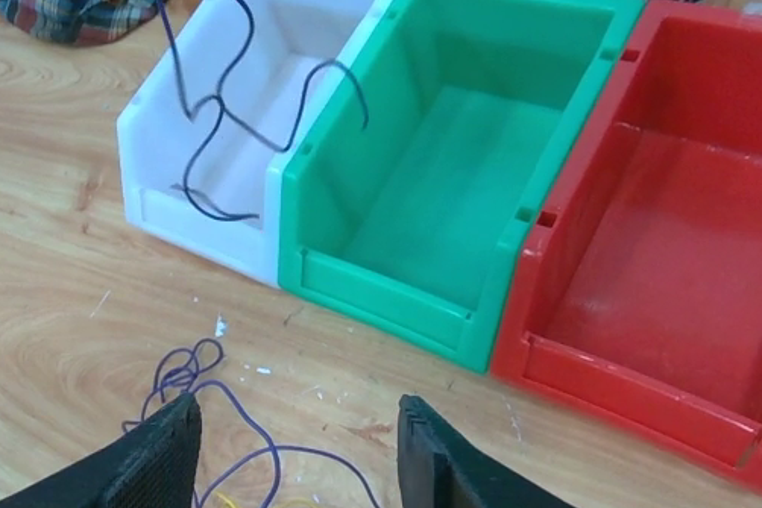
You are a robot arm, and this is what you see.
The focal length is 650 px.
**Question:** The green bin located at (415, 193) closer than 10cm to the fingertips? Yes or no?
**Answer:** No

**Question:** How far are you from the white bin located at (316, 5)? Measure from the fingertips. [cm]
**Answer:** 33.2

